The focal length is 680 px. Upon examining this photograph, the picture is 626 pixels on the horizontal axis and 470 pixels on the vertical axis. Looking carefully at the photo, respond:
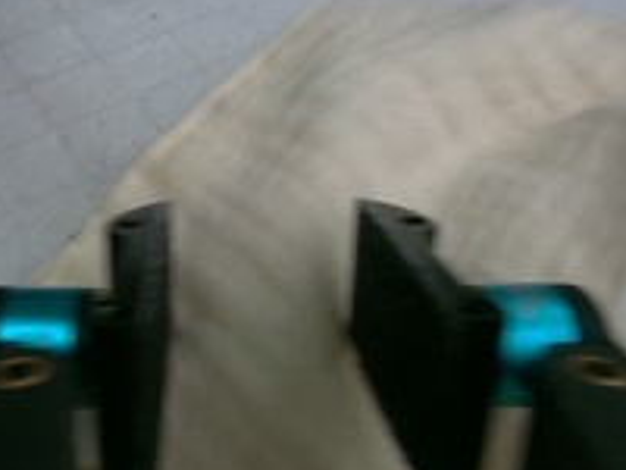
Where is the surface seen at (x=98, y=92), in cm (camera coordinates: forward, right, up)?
(18.5, -6.0, 4.0)

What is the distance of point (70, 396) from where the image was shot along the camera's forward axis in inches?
2.32

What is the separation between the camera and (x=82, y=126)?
0.18 m

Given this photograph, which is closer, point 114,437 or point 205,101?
point 114,437

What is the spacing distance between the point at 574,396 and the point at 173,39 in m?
0.17

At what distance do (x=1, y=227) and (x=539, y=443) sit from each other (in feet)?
0.43

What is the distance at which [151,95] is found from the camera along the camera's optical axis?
18.8cm

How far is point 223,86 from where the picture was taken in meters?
0.19

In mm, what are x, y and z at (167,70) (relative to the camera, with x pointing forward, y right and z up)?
(195, -43, 48)

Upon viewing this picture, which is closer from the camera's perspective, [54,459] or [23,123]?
[54,459]

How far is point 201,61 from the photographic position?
19.9cm

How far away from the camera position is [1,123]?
0.566ft

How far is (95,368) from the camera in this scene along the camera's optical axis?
7.1cm

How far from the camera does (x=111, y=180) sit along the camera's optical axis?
0.552 feet

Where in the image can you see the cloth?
(408, 142)

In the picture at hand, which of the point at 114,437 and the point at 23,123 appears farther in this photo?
the point at 23,123
